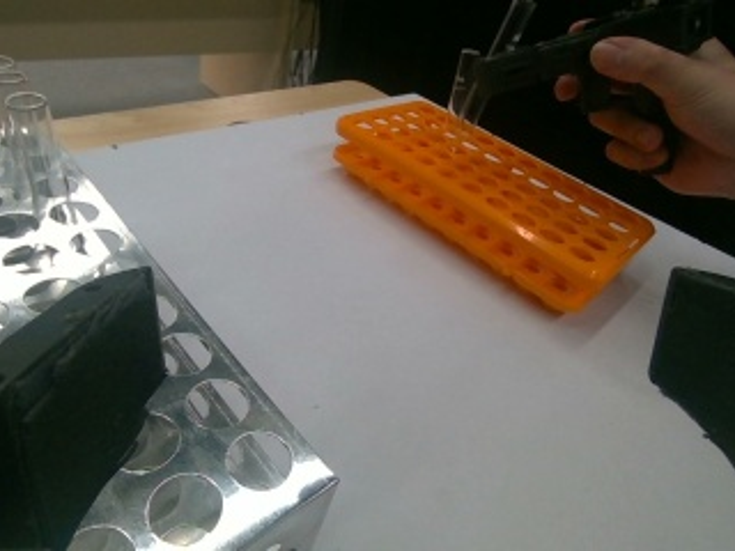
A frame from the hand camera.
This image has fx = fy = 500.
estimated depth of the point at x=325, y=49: 145.0 cm
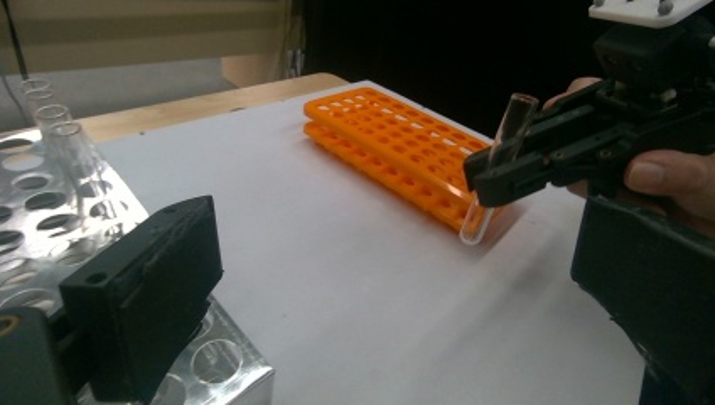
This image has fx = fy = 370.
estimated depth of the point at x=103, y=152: 36.3 cm
